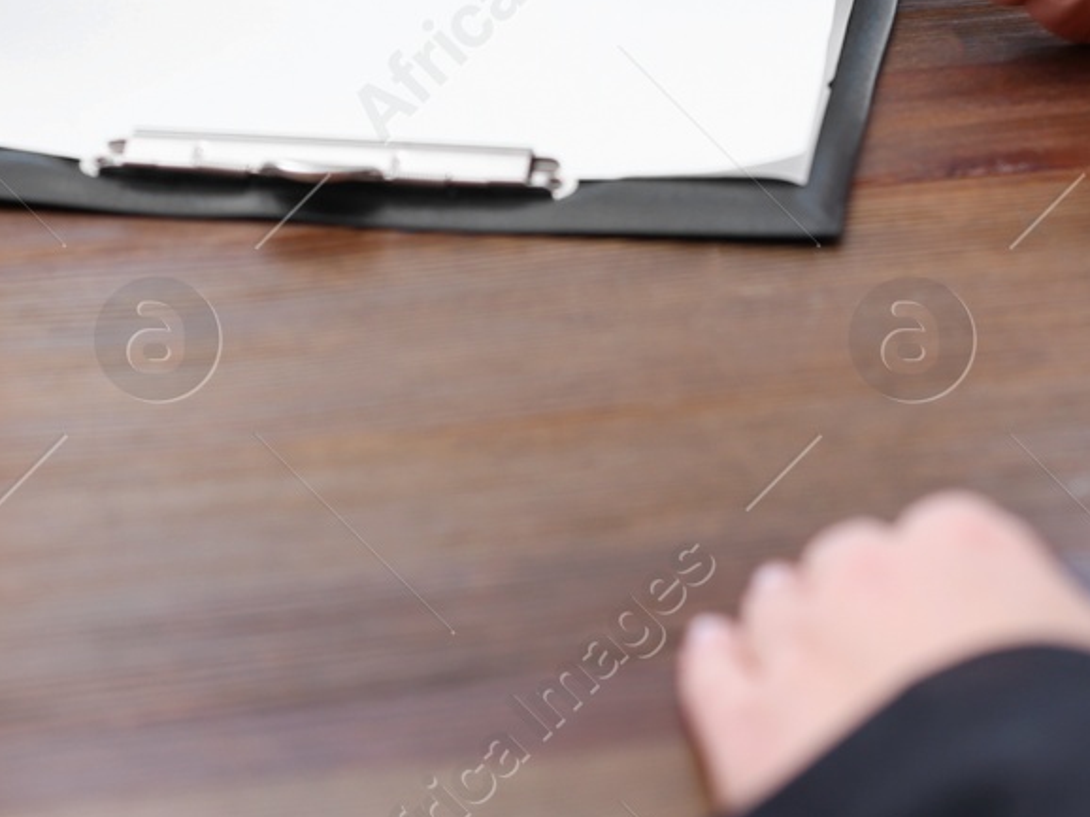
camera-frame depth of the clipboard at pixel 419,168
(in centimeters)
approximately 71.9 cm
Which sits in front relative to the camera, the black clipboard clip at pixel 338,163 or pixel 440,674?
pixel 440,674
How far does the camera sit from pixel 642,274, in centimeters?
approximately 69.7 cm
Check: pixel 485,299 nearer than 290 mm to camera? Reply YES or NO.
NO
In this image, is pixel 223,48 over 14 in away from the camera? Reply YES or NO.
YES
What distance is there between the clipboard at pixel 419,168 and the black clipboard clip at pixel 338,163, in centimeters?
approximately 1.7 cm
